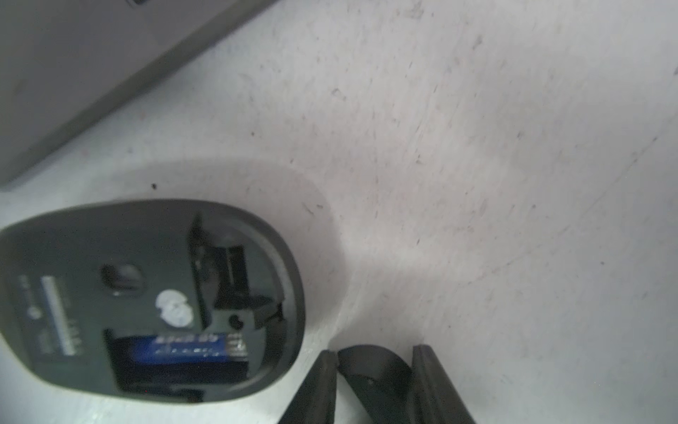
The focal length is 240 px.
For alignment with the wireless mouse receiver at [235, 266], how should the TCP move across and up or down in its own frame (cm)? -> Left: 3.6 centimetres, then up: 4.2 centimetres.
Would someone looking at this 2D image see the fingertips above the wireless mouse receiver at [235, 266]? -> No.
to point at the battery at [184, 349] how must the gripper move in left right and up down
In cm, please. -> Left: 5.5 centimetres, then up: 1.6 centimetres.
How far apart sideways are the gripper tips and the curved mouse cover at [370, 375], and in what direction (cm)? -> Right: 0.8 centimetres.
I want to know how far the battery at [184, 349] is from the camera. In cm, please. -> 7.9 centimetres.
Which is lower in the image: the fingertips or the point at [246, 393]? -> The point at [246, 393].
